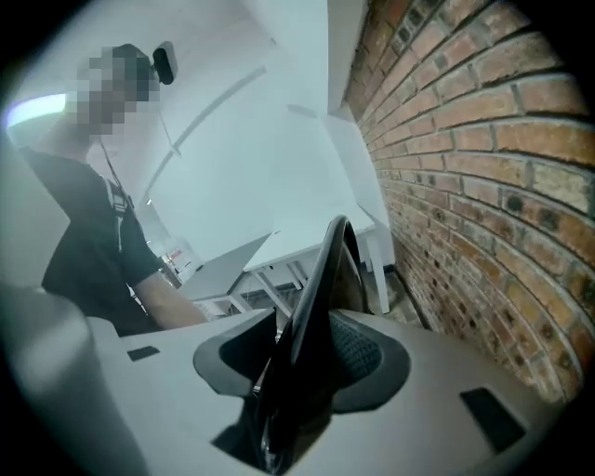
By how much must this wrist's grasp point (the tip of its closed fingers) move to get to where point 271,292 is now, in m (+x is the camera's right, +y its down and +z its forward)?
(-0.188, 0.300, 0.825)

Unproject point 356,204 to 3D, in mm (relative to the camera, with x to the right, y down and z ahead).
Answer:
(384, -249, 901)

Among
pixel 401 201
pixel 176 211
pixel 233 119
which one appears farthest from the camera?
pixel 176 211

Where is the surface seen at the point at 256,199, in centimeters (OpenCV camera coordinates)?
(-38.9, -37.4, 118.5)

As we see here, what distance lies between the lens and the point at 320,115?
0.768 m

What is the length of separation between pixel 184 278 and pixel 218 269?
119.8 centimetres

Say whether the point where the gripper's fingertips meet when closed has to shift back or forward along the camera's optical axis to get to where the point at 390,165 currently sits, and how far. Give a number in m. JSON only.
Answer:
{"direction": "forward", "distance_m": 0.469}

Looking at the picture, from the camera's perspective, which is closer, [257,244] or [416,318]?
[416,318]

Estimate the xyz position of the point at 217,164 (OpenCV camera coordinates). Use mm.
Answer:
(-776, -726, 1105)

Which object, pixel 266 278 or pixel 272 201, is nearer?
pixel 266 278

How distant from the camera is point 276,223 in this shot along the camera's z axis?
4.083ft

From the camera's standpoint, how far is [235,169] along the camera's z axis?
110.1 cm

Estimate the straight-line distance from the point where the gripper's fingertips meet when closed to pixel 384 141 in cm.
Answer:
77.3

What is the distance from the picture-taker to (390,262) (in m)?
1.109

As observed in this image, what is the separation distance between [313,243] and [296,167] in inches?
25.86

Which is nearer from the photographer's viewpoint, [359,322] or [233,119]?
[359,322]

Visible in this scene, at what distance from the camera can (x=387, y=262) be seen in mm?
1120

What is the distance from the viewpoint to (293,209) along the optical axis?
3.794ft

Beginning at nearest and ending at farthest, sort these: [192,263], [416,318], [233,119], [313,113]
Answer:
[416,318], [313,113], [233,119], [192,263]

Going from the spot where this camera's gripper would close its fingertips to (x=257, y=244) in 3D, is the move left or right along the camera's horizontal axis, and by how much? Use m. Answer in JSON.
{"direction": "left", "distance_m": 0.358}

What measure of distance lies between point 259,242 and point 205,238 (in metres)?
0.831

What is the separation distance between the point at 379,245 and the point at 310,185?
0.748m

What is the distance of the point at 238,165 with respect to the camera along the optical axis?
42.51 inches

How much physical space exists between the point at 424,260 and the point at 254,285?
1778 mm

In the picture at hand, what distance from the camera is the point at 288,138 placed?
915 mm

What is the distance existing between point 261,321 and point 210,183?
1547 mm

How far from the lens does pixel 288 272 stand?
4.910 ft
